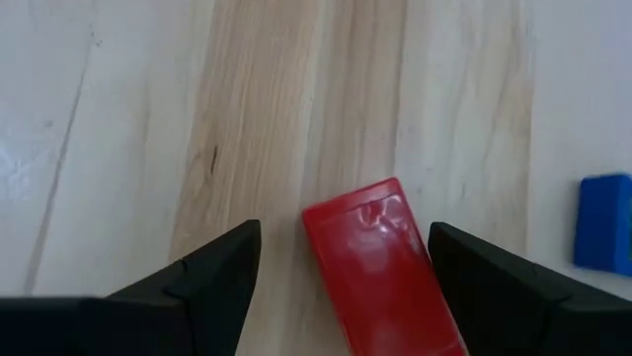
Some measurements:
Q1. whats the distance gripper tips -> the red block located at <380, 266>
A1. approximately 0.6 inches

